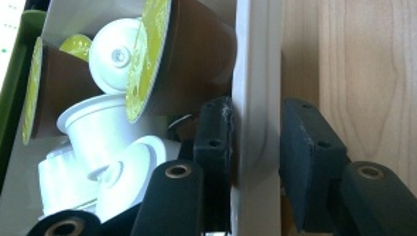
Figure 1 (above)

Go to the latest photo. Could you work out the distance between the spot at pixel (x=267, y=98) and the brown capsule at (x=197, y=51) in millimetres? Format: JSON {"answer_mm": 27}
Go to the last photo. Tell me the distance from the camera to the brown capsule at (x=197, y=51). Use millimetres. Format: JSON {"answer_mm": 88}
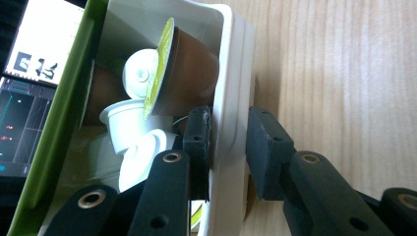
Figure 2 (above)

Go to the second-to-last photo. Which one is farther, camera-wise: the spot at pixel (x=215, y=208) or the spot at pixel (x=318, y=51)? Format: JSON {"answer": "spot at pixel (x=318, y=51)"}
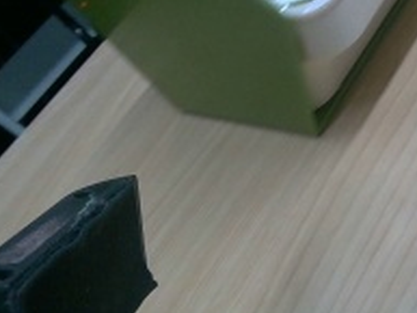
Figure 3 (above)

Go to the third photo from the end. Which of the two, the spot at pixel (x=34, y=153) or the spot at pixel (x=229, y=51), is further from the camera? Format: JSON {"answer": "spot at pixel (x=34, y=153)"}
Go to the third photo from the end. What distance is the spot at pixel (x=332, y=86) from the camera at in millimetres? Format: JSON {"answer_mm": 141}
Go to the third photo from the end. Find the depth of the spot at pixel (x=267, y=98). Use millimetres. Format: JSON {"answer_mm": 98}
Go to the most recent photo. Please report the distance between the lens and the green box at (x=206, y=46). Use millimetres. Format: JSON {"answer_mm": 201}
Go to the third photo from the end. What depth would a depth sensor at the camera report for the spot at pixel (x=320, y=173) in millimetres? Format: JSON {"answer_mm": 72}
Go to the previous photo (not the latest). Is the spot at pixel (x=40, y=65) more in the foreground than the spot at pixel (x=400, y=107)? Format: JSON {"answer": false}
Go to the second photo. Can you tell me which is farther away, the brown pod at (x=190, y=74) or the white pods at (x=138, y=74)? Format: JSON {"answer": "white pods"}
